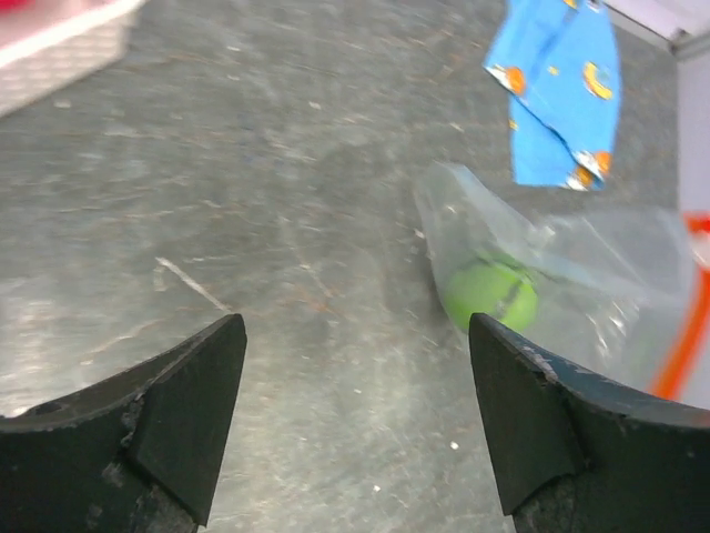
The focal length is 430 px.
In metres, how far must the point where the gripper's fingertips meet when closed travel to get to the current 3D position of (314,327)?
0.24

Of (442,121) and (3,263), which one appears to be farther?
(442,121)

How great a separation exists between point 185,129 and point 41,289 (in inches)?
5.95

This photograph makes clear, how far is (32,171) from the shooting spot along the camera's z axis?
285 mm

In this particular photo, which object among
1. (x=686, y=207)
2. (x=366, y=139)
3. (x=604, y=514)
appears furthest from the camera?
(x=686, y=207)

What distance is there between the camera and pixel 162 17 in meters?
0.33

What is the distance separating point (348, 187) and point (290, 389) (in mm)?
187

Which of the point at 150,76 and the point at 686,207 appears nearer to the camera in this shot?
the point at 150,76

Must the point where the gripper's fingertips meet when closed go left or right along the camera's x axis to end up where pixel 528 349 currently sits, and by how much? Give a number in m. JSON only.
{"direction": "right", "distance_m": 0.044}

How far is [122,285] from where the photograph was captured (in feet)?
1.01

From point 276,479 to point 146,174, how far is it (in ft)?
0.87

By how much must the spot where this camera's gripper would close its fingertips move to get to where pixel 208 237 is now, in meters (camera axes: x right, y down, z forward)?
(-0.118, -0.042, 0.189)

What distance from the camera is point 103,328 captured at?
0.30 m

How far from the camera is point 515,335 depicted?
0.397ft

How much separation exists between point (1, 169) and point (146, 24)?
14.5 cm

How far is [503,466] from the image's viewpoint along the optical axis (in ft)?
0.38

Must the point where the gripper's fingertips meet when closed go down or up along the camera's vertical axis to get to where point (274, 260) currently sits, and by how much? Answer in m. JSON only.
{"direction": "up", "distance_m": 0.024}

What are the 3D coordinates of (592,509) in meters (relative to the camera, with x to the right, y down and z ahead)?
(0.039, 0.041, 0.073)

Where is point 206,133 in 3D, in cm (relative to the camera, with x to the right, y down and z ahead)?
(-12.2, -10.4, 33.9)

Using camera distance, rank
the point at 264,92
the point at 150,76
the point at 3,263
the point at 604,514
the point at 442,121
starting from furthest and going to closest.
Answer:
the point at 442,121
the point at 264,92
the point at 150,76
the point at 3,263
the point at 604,514

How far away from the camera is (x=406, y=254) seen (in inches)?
16.88

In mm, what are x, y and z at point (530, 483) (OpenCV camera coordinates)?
(38, 48, 96)

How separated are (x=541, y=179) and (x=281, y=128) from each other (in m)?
0.33

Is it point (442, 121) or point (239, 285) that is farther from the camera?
point (442, 121)

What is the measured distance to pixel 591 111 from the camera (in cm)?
55.5

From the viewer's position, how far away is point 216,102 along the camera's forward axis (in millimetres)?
344

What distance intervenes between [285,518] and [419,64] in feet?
1.46
